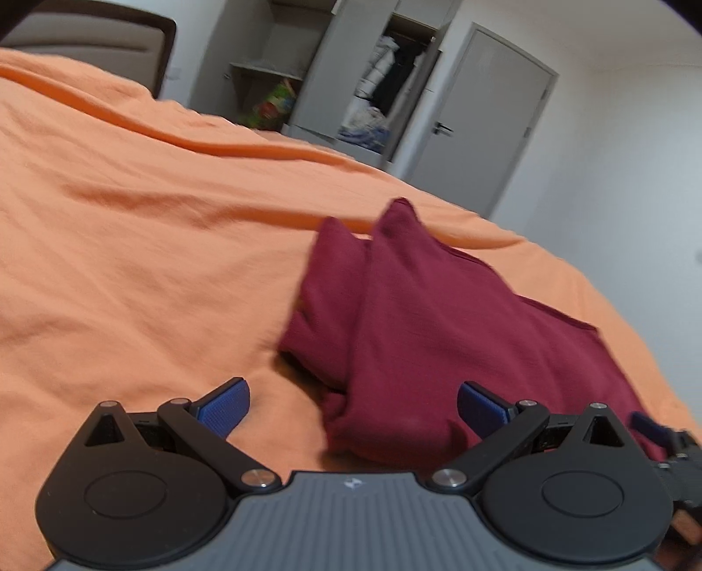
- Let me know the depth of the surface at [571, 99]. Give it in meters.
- 2.177 m
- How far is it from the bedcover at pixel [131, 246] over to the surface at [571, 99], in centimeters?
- 354.6 cm
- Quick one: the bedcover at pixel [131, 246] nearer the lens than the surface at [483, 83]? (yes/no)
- Yes
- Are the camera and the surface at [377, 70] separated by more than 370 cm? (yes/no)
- No
